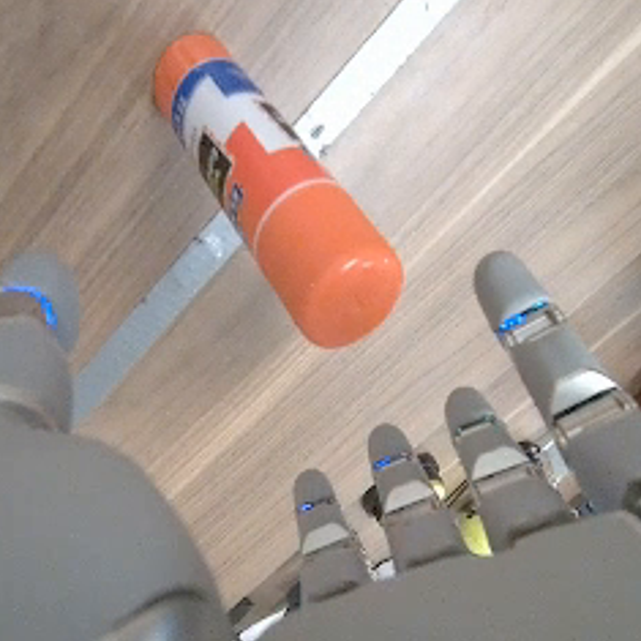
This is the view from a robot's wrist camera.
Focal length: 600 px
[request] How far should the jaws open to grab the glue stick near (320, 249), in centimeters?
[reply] about 2.4cm
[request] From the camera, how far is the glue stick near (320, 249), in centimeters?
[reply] about 12.9cm
